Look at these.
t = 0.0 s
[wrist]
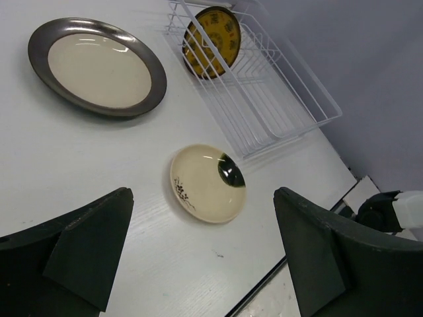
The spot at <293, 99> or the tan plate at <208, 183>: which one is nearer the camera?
the tan plate at <208, 183>

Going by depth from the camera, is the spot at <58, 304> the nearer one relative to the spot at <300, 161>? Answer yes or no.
yes

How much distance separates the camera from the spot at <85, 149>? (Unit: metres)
0.384 m

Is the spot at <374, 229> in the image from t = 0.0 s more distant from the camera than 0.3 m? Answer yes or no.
yes

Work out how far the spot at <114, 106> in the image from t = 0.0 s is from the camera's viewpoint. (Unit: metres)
0.436 m

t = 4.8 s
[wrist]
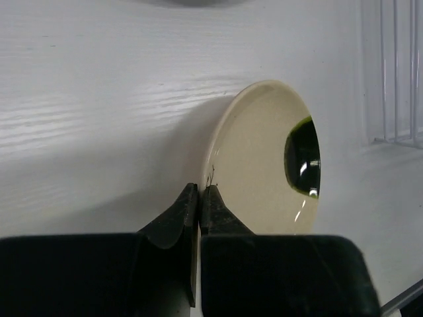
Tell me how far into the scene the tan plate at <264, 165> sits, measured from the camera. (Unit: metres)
0.205 m

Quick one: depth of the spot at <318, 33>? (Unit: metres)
0.241 m

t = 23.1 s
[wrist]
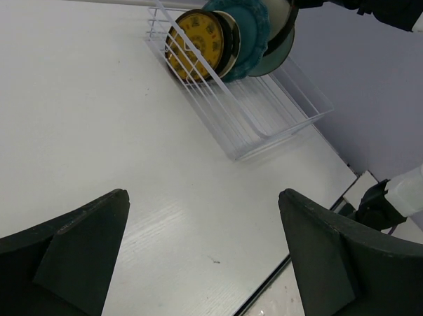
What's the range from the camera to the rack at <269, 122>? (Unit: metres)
0.701 m

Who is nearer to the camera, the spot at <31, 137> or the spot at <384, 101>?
the spot at <31, 137>

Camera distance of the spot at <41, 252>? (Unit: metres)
0.075 m

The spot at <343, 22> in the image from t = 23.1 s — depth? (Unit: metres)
0.726 m

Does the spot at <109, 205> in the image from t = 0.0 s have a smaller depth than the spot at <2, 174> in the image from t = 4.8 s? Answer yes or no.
yes

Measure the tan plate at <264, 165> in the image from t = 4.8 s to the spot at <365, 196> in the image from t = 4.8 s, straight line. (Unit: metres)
0.154 m

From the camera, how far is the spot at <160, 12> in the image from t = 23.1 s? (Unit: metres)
0.749 m

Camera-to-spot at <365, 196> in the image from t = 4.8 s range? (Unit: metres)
0.284 m

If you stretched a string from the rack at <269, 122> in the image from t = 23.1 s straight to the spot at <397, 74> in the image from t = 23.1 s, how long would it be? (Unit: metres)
0.344 m

